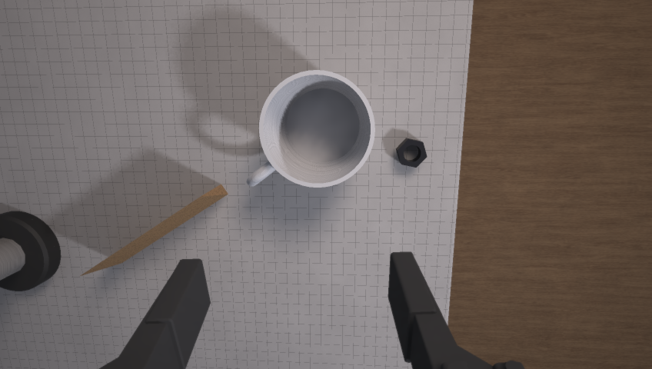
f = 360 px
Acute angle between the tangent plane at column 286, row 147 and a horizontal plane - 84 deg
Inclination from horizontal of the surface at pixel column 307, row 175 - 85 deg
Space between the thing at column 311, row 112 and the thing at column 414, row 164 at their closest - 0.04 metres
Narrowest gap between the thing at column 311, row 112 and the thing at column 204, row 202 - 0.04 metres
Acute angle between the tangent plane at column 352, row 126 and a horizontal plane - 0 deg
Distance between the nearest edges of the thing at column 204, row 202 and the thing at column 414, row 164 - 0.18 metres
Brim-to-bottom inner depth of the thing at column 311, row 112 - 0.07 metres
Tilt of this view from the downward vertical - 13 deg
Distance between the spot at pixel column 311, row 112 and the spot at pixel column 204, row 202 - 0.14 metres
